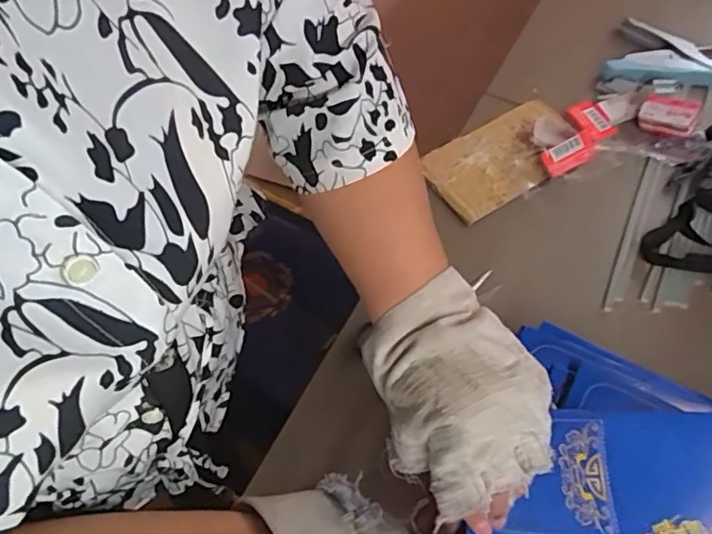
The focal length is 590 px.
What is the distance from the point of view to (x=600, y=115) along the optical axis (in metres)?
0.664

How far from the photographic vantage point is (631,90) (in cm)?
67.9

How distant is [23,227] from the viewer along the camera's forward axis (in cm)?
18.8

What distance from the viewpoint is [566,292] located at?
1.860ft

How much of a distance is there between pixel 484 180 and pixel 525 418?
327mm

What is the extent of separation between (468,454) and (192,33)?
26.1 centimetres

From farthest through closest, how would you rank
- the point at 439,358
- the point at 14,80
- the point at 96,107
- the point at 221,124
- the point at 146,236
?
the point at 439,358 → the point at 221,124 → the point at 146,236 → the point at 96,107 → the point at 14,80

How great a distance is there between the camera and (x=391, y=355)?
38.3cm

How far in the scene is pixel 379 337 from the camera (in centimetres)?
38.7

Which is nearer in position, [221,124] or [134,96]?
[134,96]

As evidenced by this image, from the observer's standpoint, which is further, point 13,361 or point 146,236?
point 146,236

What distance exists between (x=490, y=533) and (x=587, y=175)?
1.256ft

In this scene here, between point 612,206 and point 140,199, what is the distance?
51.8 cm

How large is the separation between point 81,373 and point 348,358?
13.38 inches

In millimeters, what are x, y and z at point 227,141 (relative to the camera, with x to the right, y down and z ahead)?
(-55, -54, 255)

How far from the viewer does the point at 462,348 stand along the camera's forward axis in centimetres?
37.3

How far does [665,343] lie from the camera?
0.547 meters

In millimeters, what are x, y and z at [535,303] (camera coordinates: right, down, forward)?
(170, 35, 560)

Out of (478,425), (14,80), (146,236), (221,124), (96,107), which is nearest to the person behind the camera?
(14,80)

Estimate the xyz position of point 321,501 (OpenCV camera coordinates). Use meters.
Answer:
(-0.022, 0.145, 0.358)

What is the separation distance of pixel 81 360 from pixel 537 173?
0.526 metres

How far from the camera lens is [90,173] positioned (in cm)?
19.3

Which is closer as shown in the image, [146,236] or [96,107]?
[96,107]
